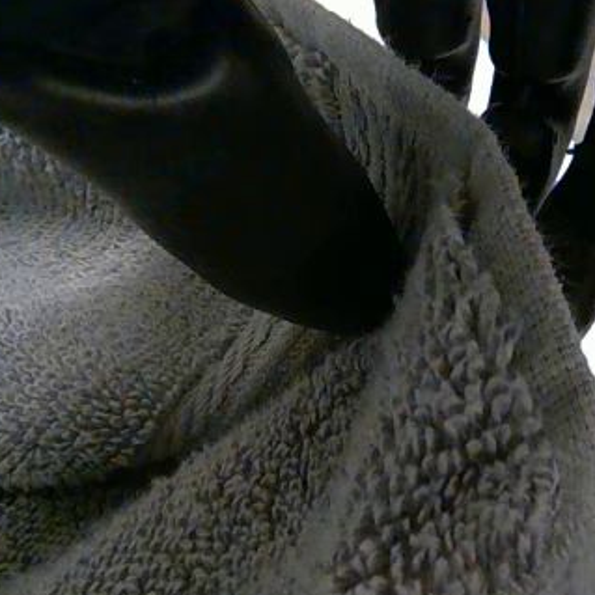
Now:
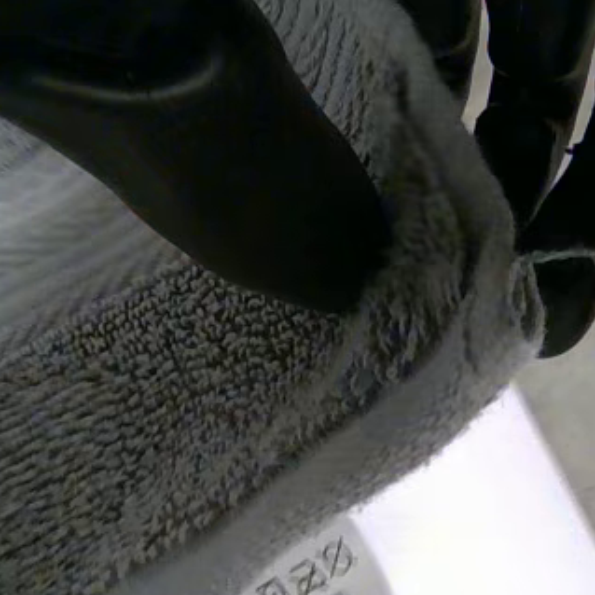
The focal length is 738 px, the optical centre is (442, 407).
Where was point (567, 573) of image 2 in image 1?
out of view
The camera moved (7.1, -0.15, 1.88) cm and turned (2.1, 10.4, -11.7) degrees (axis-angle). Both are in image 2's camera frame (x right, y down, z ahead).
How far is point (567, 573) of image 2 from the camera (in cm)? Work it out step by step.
In image 1: out of view, so can't triangulate
Depth by eye ~ 58.8 cm
